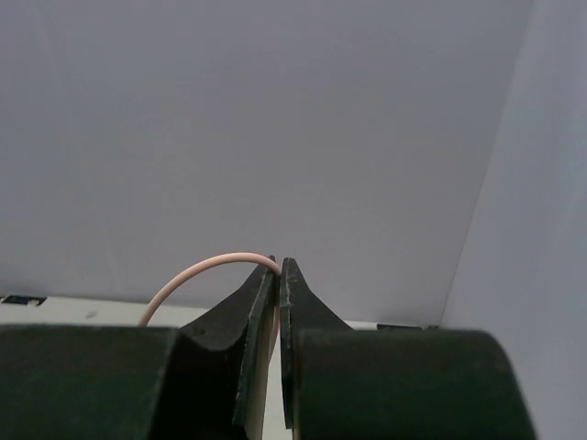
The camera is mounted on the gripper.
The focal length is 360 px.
Next, the distance between point (259, 90) and point (206, 236). Answer in cm. Digits only.
35.0
Where along the depth axis is point (0, 198), counting from the camera in cm? Digits only.
81.2
I want to know how far point (346, 138) is from the camera. Answer in cm. Digits only.
67.6
distance from camera to point (206, 236) in cm? Digits only.
82.1
depth check: point (259, 90) beyond point (146, 192)?
No.
